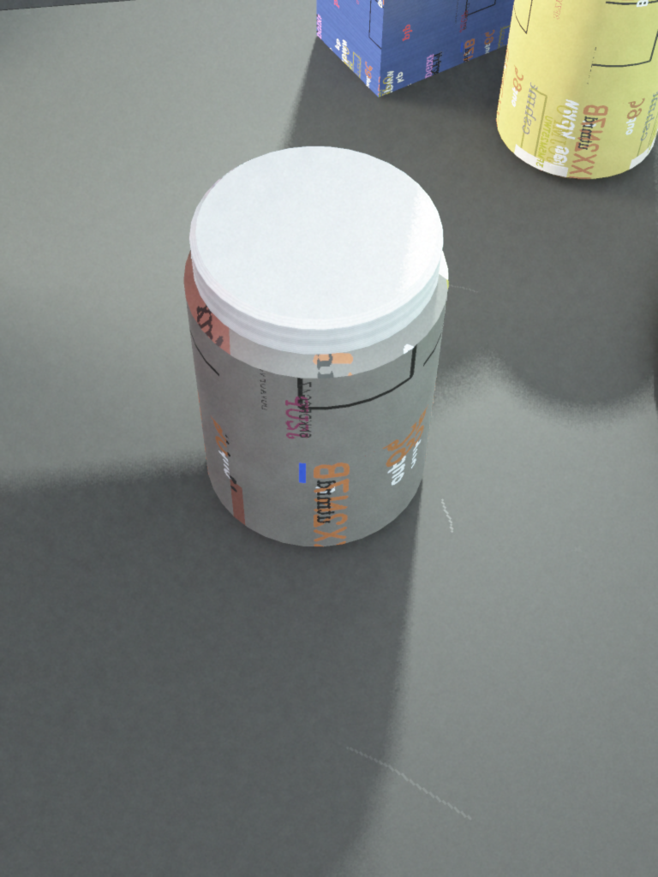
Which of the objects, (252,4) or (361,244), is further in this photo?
(252,4)

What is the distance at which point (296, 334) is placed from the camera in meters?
0.340

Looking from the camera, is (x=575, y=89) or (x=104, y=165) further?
(x=104, y=165)

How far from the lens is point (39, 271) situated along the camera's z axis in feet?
1.680

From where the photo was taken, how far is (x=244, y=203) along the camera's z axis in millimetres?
363

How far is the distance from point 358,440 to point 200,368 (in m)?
0.055

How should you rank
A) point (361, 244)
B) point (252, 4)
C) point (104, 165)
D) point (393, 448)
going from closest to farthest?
point (361, 244) < point (393, 448) < point (104, 165) < point (252, 4)

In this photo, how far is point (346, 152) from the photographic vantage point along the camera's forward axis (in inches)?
14.84

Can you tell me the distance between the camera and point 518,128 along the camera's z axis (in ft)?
1.760

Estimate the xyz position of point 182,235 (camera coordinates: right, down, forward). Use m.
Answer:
(-0.063, -0.088, 0.525)

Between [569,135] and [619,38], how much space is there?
0.052 m

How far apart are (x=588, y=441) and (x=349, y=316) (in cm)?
16.0

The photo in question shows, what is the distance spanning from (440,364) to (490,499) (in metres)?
0.066

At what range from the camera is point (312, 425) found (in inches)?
14.55

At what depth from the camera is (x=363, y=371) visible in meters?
0.352

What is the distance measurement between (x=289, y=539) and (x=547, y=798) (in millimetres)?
122

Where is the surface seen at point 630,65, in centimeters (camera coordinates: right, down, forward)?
(12.2, -15.1, 49.1)

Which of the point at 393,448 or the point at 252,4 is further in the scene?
the point at 252,4

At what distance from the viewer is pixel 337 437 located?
0.376m

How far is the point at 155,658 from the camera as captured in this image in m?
0.410

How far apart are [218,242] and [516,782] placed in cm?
19.3

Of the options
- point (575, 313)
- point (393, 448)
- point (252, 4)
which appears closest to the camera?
point (393, 448)

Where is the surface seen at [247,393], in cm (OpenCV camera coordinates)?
(-2.5, -1.4, 36.6)
